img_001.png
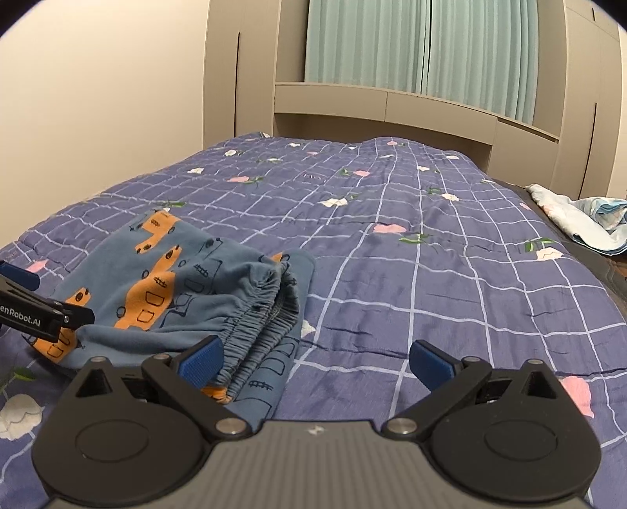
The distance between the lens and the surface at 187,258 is 8.6 in.
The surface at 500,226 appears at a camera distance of 16.2 in.
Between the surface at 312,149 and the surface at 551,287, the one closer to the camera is the surface at 551,287.
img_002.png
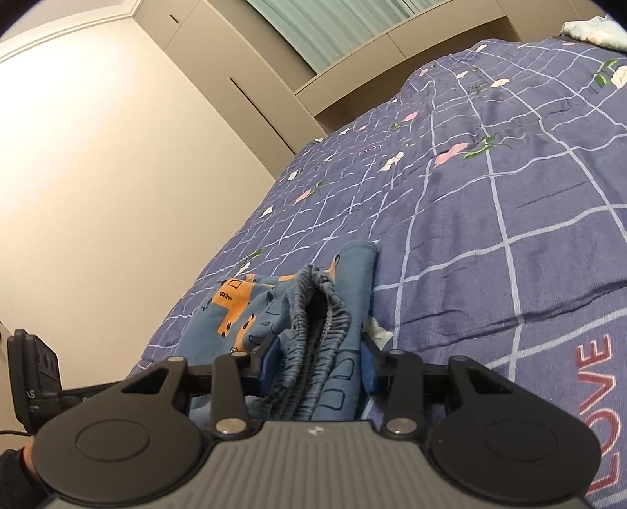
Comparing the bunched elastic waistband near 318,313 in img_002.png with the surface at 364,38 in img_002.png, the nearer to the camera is the bunched elastic waistband near 318,313 in img_002.png.
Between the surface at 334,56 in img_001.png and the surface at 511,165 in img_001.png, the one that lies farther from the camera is the surface at 334,56 in img_001.png.
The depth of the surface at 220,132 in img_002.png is 70.9 in.
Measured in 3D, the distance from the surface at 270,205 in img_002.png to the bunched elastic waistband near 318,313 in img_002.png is 24.8 in.
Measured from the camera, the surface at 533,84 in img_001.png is 53.9 in away.
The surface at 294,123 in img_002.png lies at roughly 67.9 in from the camera.
